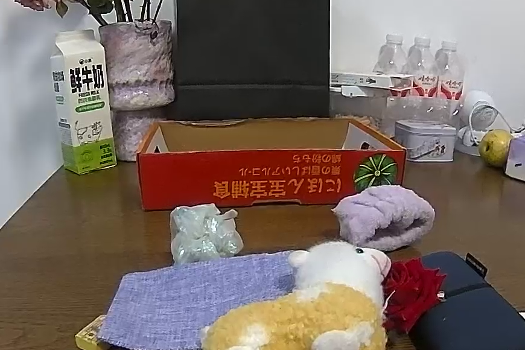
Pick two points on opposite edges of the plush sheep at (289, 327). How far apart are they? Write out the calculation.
Physical size ≈ 10.1 cm
Endpoints: (201, 337), (384, 318)
Size in the image = √((384 − 201)² + (337 − 318)²) = 184 px
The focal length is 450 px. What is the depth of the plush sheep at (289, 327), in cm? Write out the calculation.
Depth = focal length × physical size ÷ size in the image = 450 × 10.1 ÷ 184 = 24.7 cm
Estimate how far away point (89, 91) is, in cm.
65.3
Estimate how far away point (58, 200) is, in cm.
58.4
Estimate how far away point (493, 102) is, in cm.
78.6
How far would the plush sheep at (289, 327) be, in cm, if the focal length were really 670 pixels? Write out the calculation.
Depth = focal length × physical size ÷ size in the image = 670 × 10.1 ÷ 184 = 36.8 cm
